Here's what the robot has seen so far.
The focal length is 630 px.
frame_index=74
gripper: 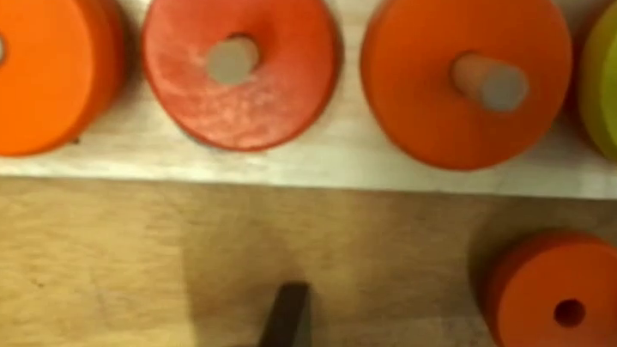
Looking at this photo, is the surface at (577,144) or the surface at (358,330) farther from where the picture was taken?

The surface at (358,330).

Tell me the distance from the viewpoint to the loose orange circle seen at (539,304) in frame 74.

Approximately 14.2cm.

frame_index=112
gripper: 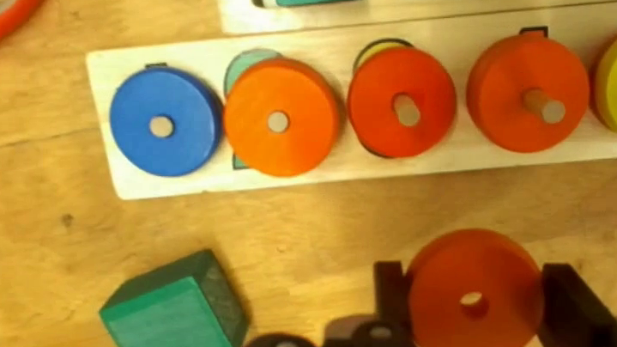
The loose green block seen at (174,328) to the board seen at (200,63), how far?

Approximately 9.7cm.

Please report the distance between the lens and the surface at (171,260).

Approximately 26.0cm.

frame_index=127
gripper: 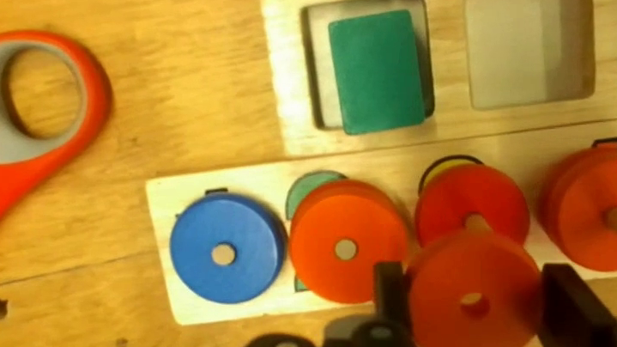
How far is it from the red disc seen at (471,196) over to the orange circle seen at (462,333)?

Approximately 5.2cm.

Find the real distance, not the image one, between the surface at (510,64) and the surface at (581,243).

Approximately 6.4cm.

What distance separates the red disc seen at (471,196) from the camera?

Approximately 19.5cm.

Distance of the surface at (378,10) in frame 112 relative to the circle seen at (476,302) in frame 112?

Approximately 10.5cm.

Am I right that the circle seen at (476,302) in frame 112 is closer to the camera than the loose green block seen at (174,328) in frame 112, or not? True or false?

True.

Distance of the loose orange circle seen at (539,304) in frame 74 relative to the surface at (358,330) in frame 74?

Approximately 4.5cm.

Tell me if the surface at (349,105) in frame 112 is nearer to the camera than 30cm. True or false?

True.

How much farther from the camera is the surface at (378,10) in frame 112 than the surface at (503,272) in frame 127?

6.1cm.

